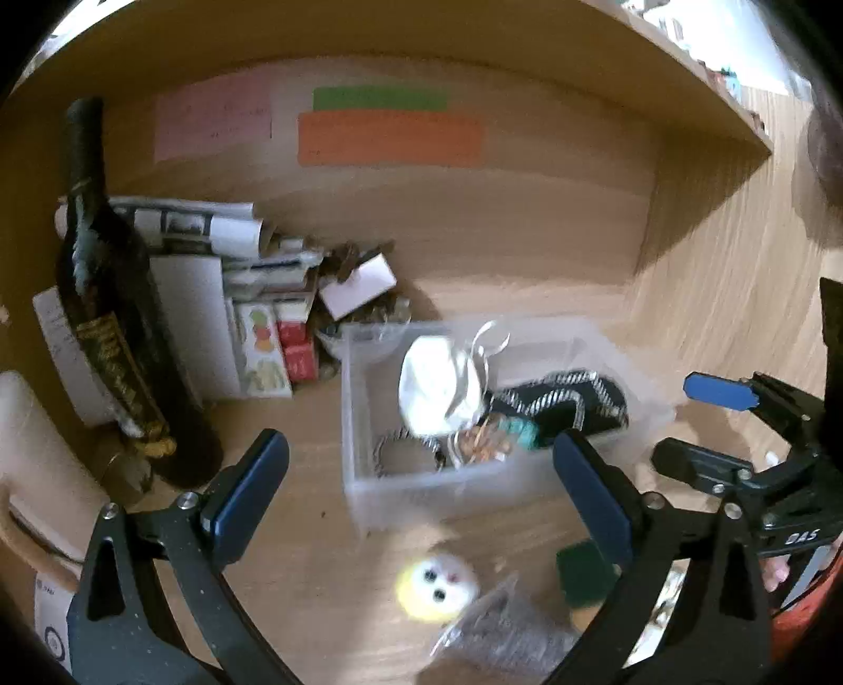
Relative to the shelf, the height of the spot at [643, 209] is nineteen centimetres.
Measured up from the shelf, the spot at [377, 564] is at zero centimetres.
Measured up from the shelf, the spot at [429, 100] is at twenty-eight centimetres.
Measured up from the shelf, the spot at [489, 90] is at thirty-one centimetres.
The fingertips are twelve centimetres off the shelf.
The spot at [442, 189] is eighteen centimetres above the shelf.
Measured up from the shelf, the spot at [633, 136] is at thirty-one centimetres.
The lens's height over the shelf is twenty-two centimetres.
